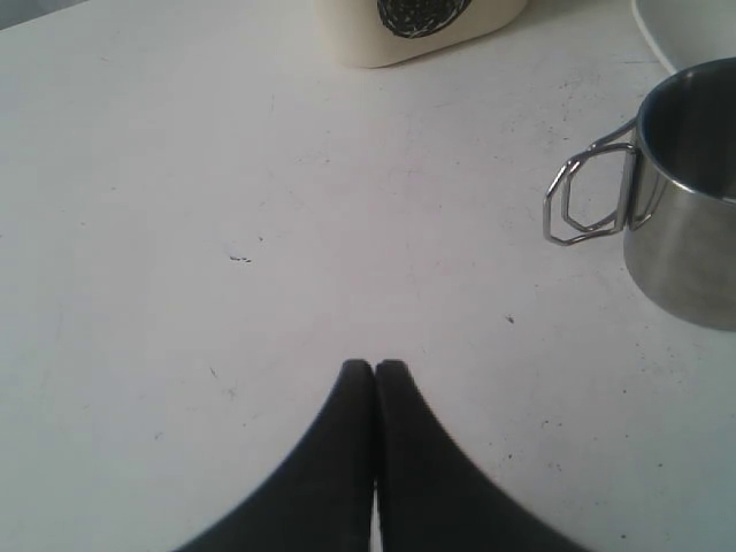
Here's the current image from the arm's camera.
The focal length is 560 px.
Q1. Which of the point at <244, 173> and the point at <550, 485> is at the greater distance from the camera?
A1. point at <244, 173>

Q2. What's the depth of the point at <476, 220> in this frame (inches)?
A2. 11.8

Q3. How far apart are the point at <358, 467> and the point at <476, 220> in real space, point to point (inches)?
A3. 9.2

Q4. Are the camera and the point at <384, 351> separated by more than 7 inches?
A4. yes

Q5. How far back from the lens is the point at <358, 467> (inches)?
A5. 3.1

